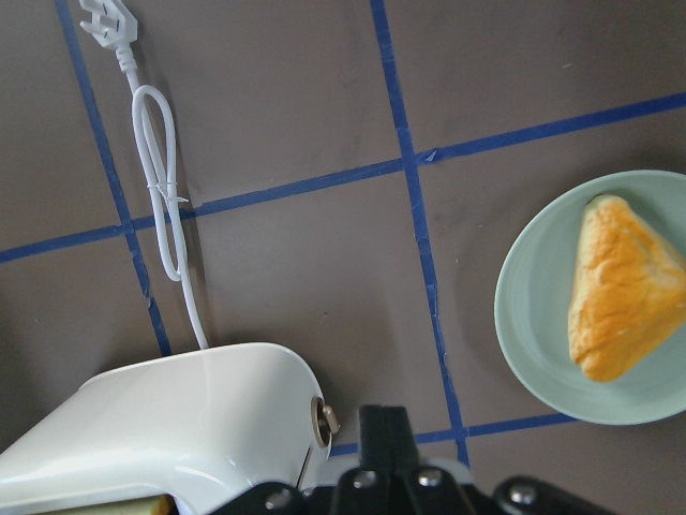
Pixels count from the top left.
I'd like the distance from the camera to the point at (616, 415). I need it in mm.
Roughly 402 millimetres.

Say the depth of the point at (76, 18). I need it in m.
Roughly 0.396 metres.

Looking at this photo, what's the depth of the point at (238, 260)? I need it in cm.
Roughly 42.6 centimetres.

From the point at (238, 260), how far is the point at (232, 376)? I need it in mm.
Roughly 107 millimetres.

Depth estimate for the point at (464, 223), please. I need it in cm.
Roughly 40.1 centimetres.

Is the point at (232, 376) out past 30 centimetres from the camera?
Yes.

